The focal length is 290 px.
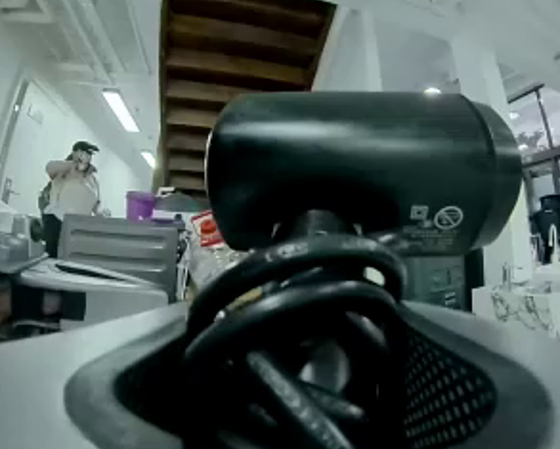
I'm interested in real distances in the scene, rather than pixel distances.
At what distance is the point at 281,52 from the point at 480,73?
1540 mm

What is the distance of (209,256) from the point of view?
1098 mm

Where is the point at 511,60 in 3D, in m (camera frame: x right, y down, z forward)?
(2.151, -1.440, 1.877)

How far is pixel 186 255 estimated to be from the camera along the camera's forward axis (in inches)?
47.09

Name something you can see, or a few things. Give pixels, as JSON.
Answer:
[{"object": "black cord", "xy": [291, 417]}]

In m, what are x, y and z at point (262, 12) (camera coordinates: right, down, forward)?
(-0.158, -1.520, 1.729)

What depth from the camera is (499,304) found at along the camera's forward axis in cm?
118.5

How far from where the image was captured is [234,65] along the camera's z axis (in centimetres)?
207.8

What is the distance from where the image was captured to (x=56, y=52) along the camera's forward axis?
6.984ft

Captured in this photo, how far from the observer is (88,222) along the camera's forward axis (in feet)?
3.69

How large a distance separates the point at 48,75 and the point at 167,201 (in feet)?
6.87

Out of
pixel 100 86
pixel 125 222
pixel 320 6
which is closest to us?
pixel 125 222

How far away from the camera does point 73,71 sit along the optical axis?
2416mm

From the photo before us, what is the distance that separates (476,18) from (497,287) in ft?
6.76

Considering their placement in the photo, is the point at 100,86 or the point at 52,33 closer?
the point at 52,33

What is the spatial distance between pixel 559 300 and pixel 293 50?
2326 millimetres

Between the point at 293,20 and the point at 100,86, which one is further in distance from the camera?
the point at 100,86

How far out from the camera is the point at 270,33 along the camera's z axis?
75.28 inches
